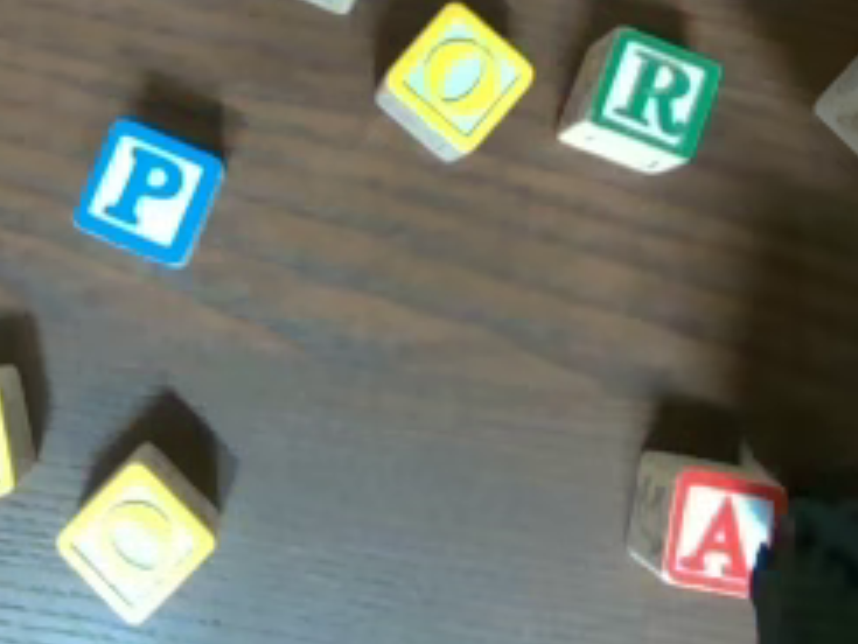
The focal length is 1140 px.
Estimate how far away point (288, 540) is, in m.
0.314
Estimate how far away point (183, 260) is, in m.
0.320
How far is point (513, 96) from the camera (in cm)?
29.7
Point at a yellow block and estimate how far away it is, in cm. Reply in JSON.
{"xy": [138, 544], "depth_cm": 28.3}
